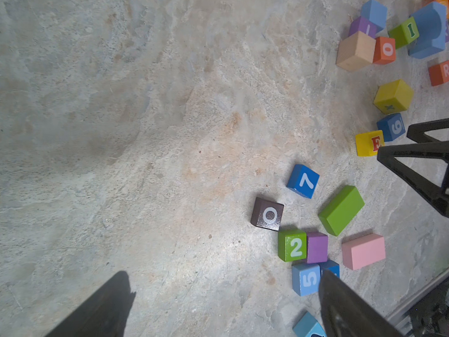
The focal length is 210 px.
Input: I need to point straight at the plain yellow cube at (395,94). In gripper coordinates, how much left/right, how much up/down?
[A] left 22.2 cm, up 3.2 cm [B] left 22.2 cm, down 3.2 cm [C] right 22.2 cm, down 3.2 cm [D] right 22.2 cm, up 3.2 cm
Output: D
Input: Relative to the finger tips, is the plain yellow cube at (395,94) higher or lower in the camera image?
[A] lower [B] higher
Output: B
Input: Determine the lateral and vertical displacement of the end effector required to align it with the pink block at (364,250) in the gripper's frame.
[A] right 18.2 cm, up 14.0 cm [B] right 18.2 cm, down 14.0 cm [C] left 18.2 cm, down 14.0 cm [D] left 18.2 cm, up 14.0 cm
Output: B
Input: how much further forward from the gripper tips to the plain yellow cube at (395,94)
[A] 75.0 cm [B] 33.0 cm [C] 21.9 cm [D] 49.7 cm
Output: C
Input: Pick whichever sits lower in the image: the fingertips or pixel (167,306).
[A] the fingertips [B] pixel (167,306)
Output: B
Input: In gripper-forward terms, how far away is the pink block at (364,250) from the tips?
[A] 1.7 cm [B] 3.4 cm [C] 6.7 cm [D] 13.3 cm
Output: D
